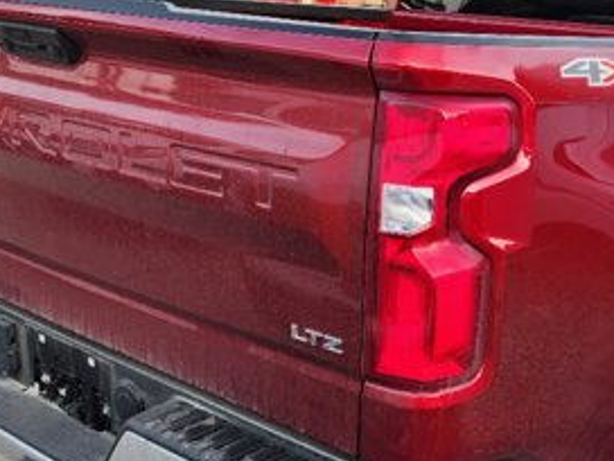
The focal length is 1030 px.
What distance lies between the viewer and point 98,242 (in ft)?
7.28

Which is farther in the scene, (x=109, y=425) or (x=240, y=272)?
(x=109, y=425)

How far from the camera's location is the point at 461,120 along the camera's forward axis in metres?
1.60

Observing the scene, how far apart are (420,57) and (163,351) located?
0.88 meters

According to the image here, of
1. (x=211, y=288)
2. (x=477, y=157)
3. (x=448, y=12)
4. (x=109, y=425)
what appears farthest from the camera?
(x=448, y=12)

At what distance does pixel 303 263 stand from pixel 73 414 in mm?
912

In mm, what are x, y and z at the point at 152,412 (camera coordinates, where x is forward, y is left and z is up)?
(2042, 298, -355)

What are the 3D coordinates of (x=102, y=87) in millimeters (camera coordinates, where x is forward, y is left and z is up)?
(2107, 402, 285)

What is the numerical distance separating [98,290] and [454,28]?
4.69ft

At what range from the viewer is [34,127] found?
229 centimetres

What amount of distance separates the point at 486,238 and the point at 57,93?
1.04 metres

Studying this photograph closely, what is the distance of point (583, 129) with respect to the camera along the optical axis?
1.75 meters

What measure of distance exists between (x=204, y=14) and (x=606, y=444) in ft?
3.74

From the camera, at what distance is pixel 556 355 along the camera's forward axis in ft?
5.93

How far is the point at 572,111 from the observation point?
5.66 ft

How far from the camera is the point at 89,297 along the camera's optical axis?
2.30m

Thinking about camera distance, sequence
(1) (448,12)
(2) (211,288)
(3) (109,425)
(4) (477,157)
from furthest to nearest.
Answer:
(1) (448,12) → (3) (109,425) → (2) (211,288) → (4) (477,157)

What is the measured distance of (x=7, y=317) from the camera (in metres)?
2.55

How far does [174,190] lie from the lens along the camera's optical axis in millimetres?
1976

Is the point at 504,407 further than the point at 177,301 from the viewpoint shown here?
No

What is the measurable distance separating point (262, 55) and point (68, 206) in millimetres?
704

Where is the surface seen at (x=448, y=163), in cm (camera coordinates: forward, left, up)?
(161, -22, 10)

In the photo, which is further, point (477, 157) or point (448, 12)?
point (448, 12)
